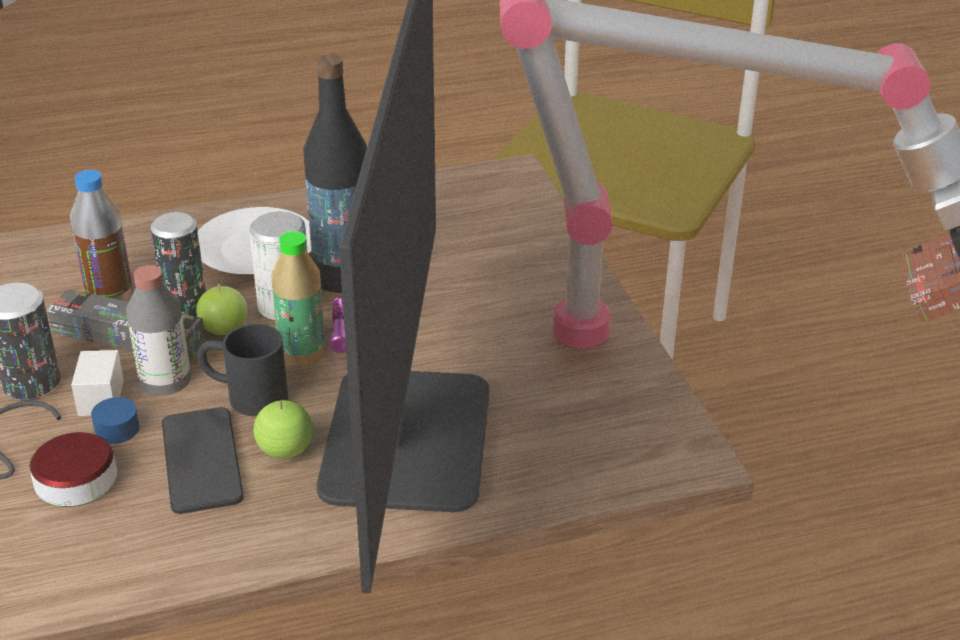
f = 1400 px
Find the difference in distance from the camera, pixel (342, 626) versus the box at (96, 379). [m] Just the number.
Answer:
0.83
What's nearer the camera in this picture, the mug at (248, 371) or pixel (911, 194)?
Answer:
mug at (248, 371)
Find the depth of the bottle at (100, 240). [m] Just the number.
Answer:
1.66
